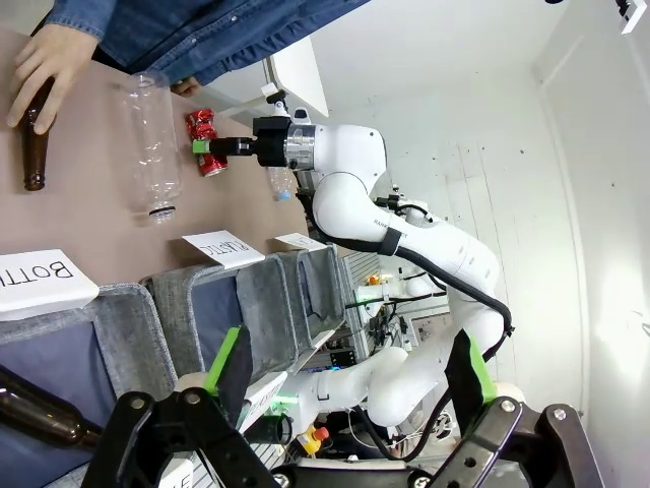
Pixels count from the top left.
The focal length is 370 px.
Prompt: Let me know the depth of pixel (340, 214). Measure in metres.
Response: Around 0.560 metres.

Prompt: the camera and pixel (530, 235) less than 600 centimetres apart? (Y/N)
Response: Y

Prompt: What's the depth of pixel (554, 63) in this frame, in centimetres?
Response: About 219.8 centimetres from the camera.

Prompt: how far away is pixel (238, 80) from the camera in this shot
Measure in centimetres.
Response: Close to 216.2 centimetres.

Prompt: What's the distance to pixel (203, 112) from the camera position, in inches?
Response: I'd say 25.6 inches.

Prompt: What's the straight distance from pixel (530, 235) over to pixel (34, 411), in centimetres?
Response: About 311.1 centimetres, straight-line.

